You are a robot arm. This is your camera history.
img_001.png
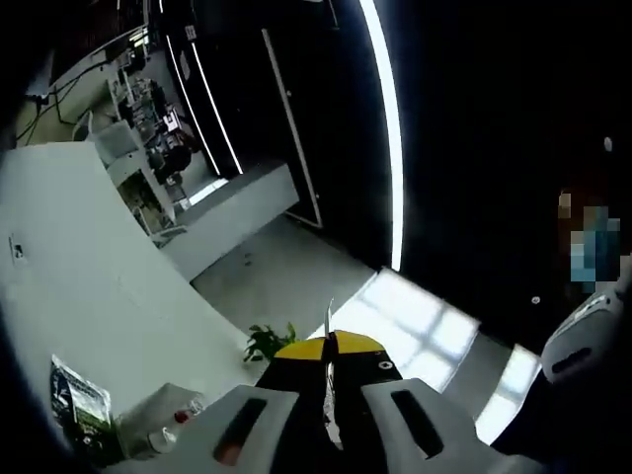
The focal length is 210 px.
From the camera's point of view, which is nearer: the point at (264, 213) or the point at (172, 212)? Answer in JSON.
{"value": "point at (172, 212)"}

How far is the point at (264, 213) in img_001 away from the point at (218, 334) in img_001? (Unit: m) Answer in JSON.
{"value_m": 2.50}

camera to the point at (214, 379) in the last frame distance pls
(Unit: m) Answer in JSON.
{"value_m": 0.52}

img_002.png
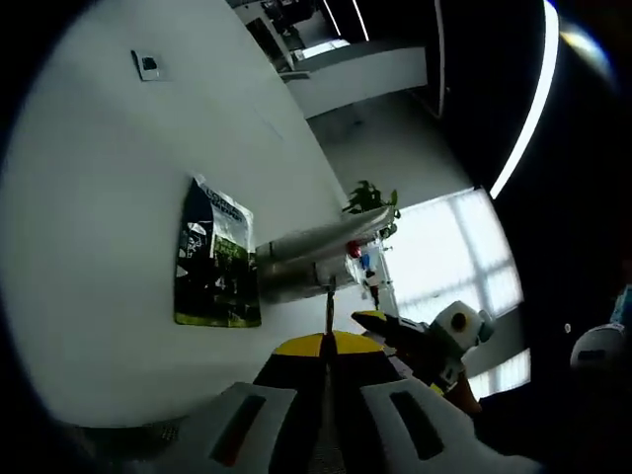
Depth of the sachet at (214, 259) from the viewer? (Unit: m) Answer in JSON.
{"value_m": 0.20}

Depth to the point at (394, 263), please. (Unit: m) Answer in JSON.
{"value_m": 2.50}

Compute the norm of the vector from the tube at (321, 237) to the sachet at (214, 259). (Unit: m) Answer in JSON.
{"value_m": 0.12}

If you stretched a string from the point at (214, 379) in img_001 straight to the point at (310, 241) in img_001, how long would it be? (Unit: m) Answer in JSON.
{"value_m": 3.29}

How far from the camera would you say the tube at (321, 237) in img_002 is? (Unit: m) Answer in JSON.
{"value_m": 0.24}

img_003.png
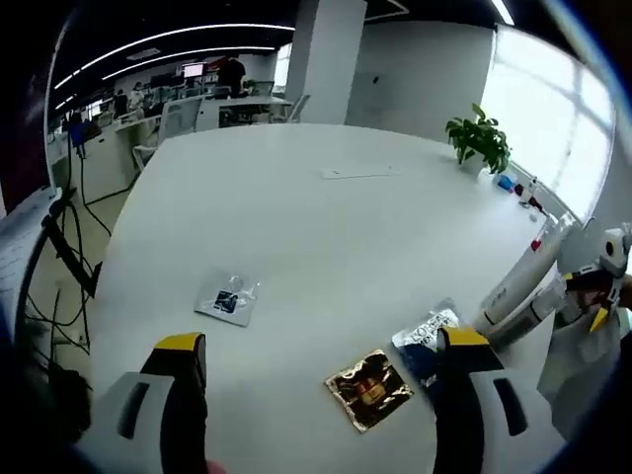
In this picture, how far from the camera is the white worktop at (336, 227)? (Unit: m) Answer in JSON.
{"value_m": 0.32}

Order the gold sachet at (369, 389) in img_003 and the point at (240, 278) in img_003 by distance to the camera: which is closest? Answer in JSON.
{"value": "gold sachet at (369, 389) in img_003"}

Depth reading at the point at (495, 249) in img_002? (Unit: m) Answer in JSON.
{"value_m": 2.05}

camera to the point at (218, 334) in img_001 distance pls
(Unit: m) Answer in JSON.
{"value_m": 0.97}

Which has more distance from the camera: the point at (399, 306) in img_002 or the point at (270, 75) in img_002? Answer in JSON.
{"value": "point at (399, 306) in img_002"}

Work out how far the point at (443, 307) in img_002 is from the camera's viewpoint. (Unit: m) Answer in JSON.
{"value_m": 2.12}

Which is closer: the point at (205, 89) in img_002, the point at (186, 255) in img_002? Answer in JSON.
{"value": "point at (186, 255) in img_002"}

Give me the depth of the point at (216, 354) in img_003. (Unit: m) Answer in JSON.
{"value_m": 0.15}

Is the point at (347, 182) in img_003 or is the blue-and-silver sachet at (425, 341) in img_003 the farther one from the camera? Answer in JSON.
{"value": "point at (347, 182) in img_003"}

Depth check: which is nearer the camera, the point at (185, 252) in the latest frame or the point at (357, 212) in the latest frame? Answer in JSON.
{"value": "point at (185, 252) in the latest frame"}

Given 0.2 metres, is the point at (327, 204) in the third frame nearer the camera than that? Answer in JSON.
{"value": false}

